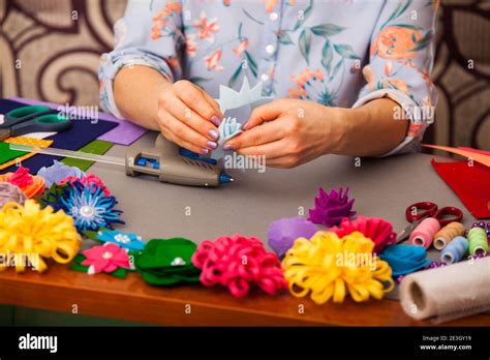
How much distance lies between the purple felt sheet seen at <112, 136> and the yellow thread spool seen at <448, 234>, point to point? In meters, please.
They're about 0.519 m apart.
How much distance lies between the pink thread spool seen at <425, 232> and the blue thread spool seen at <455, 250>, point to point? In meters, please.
They're about 0.050 m apart.
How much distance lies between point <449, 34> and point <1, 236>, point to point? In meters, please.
They're about 1.126 m apart.
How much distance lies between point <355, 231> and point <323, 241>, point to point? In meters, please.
They're about 0.049 m apart.
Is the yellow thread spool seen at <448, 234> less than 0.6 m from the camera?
nope
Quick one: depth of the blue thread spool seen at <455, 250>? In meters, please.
Estimated at 1.160 m.
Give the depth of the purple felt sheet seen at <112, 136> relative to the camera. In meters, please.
It's roughly 1.490 m from the lens.
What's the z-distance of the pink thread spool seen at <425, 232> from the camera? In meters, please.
I'd say 1.198 m.
